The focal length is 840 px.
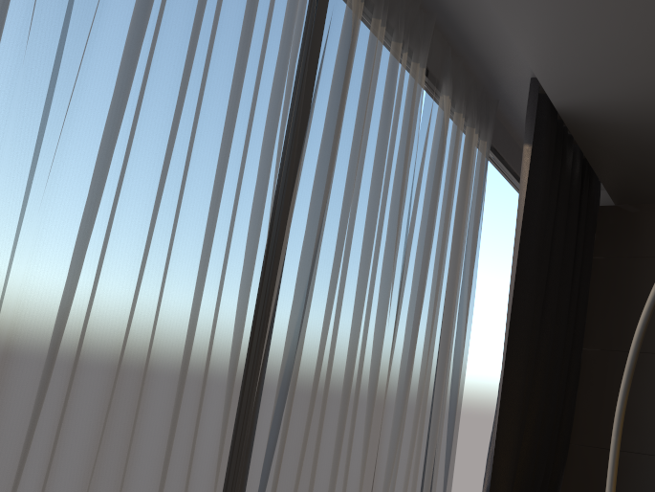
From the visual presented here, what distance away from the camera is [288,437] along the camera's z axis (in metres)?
3.22

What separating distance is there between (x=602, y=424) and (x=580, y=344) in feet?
2.02

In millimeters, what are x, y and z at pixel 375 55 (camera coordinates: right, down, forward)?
(203, -809, 3562)

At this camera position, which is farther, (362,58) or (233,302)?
(362,58)

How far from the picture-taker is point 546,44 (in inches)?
148

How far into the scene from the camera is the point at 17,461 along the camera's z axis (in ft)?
6.78

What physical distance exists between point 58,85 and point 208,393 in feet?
3.58

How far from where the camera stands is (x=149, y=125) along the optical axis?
2456 mm

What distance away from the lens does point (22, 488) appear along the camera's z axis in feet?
7.04

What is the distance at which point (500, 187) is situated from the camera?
5569mm

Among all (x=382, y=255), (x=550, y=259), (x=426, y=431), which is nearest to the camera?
(x=382, y=255)

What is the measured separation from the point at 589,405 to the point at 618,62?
9.81ft

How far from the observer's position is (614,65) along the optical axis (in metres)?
3.84

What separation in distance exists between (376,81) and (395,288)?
38.3 inches

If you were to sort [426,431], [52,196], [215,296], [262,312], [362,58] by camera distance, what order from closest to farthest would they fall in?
[52,196] → [215,296] → [262,312] → [362,58] → [426,431]

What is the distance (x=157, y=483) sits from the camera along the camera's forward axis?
2.50 metres

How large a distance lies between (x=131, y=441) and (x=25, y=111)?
36.6 inches

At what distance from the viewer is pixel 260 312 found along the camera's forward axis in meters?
2.97

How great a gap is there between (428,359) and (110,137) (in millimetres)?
2544

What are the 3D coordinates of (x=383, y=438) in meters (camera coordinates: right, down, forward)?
(0.26, 0.90, 3.96)

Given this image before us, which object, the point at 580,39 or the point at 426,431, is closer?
the point at 580,39

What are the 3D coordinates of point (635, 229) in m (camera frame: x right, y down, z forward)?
(2.28, -0.12, 6.00)
